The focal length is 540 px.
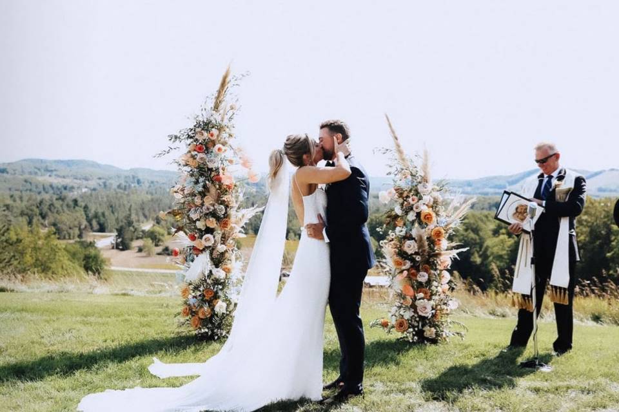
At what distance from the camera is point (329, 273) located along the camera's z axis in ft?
15.7

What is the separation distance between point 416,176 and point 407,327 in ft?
6.21

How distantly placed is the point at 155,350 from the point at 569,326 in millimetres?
4823

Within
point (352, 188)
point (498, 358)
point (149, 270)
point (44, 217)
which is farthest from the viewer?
point (44, 217)

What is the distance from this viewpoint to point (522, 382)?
207 inches

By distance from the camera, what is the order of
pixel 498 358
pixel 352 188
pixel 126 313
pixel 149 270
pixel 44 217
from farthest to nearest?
pixel 44 217 → pixel 149 270 → pixel 126 313 → pixel 498 358 → pixel 352 188

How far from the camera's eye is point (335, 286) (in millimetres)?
4746

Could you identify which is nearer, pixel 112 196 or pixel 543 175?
pixel 543 175

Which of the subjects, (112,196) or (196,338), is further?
(112,196)

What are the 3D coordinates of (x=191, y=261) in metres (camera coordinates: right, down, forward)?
(-1.52, 0.71, 7.00)

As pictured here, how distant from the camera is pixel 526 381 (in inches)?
208

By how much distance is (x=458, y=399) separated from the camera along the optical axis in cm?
481

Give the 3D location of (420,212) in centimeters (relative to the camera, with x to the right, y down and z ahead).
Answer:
(138, 8, 677)

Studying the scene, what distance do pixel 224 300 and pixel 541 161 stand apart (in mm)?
4174

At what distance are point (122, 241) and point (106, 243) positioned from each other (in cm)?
200

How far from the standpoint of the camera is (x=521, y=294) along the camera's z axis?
621 centimetres

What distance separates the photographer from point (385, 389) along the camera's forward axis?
5.07 m

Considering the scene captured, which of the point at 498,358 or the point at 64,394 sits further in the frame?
the point at 498,358

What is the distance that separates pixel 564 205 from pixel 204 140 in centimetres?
431

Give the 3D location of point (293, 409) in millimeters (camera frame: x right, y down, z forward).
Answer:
(-136, 1693, 4516)

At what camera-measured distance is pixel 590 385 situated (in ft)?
16.9

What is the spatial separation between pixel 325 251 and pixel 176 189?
294 centimetres

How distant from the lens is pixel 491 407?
4.63 meters
